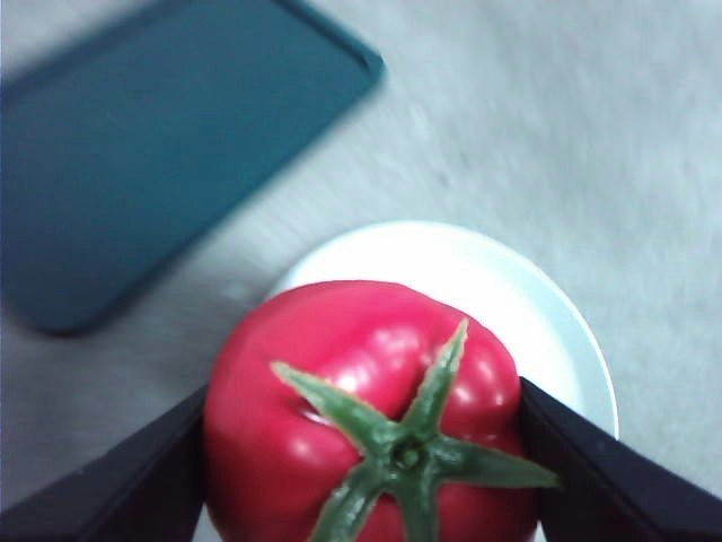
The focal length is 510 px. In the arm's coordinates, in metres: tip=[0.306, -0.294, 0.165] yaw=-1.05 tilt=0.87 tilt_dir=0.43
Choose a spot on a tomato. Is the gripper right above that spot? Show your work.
Tomato: pixel (369, 338)
Going straight down, the gripper lands at: (373, 394)
Offset right in the image ≈ -0.005 m
Offset up in the image ≈ 0.002 m
Image right, in the arm's axes = (cos(yaw), sin(yaw)) = (cos(-1.05), sin(-1.05)) = (0.498, -0.867)
Image up, in the arm's axes = (-sin(yaw), cos(yaw)) = (0.867, 0.498)
Move = offset right · image right + offset up · image up = -0.005 · (0.498, -0.867) + 0.002 · (0.867, 0.498) = (-0.001, 0.005) m
Target = tip + move = (0.306, -0.294) + (-0.001, 0.005) = (0.305, -0.289) m
Length of the move = √((-0.001)² + 0.005²) = 0.005 m
Lined up (within 0.02 m)? 0.005 < 0.02, so yes
